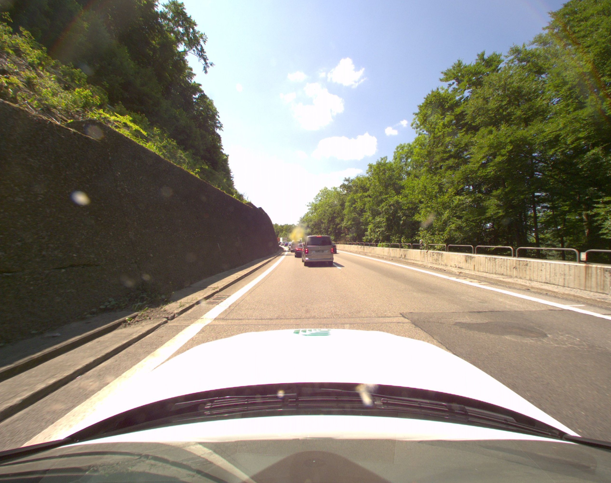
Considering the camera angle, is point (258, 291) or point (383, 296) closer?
point (383, 296)

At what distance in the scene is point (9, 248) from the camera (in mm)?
3415

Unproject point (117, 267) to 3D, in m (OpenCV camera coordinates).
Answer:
(-4.06, 0.55, 5.11)

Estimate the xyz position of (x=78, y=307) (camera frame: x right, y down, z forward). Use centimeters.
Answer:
(-390, 112, 407)

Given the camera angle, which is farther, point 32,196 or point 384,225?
point 384,225

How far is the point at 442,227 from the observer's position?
857 inches

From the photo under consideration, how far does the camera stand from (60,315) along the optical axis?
3755 millimetres

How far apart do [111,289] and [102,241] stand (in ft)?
3.30

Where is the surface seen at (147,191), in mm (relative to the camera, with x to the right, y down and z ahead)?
(-4728, -1468, 7060)

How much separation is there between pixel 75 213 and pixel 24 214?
80 centimetres

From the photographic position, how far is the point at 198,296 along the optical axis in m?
6.32

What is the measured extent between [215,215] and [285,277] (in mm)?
5294

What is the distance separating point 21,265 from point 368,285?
7.95m

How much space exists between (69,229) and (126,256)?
49.7 inches

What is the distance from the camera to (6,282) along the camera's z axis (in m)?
3.25

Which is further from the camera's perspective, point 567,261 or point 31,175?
point 567,261

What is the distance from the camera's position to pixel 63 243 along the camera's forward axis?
4.17 metres

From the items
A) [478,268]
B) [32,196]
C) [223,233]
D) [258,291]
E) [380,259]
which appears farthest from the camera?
[380,259]

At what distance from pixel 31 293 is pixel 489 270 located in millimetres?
13073

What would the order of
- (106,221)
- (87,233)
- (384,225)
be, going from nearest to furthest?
(87,233), (106,221), (384,225)

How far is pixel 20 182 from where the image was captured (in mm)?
3793

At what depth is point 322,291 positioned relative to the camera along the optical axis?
708 cm

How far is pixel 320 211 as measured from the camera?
2878 inches
